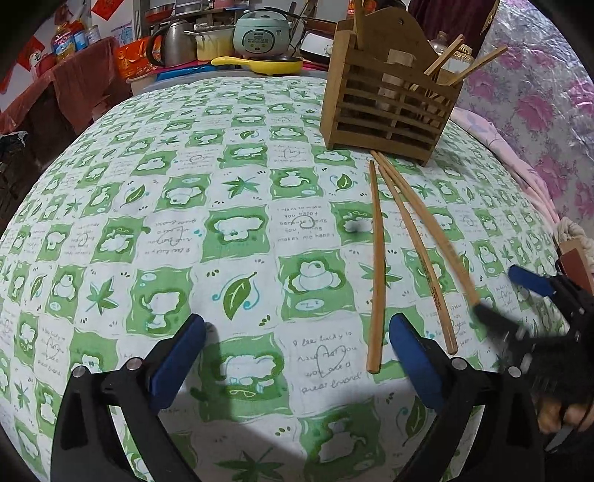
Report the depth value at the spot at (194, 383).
It's 9.2 centimeters away.
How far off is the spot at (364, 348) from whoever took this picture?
It's 11.6 centimeters away.
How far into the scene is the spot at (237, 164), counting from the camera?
It's about 19.4 centimeters away.
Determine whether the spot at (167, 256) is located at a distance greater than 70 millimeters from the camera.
Yes.
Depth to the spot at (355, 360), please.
The depth is 11.2 centimeters.
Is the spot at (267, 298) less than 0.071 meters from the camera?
No.
